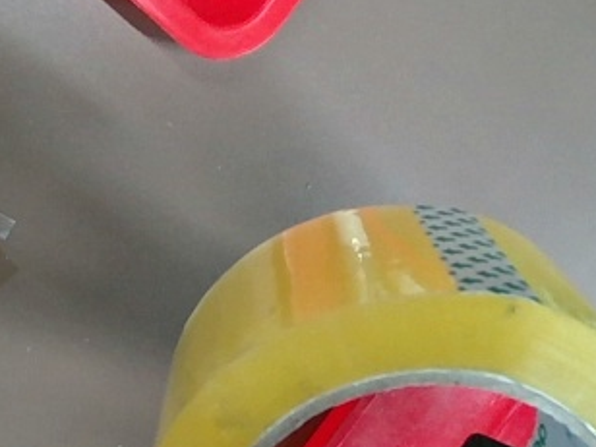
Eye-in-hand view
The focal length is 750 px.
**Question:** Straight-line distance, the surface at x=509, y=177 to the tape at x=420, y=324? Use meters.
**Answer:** Roughly 0.431 meters in a straight line.

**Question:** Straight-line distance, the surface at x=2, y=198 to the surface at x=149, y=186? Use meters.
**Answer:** Roughly 0.073 meters in a straight line.

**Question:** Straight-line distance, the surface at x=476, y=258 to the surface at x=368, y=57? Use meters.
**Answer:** Roughly 0.294 meters in a straight line.

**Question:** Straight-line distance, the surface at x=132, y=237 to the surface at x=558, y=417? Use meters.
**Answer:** Roughly 0.274 meters in a straight line.

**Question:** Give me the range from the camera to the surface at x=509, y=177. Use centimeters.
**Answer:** I'd say 53.4 centimeters.

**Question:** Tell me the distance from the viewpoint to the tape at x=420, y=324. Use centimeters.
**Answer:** Close to 12.6 centimeters.

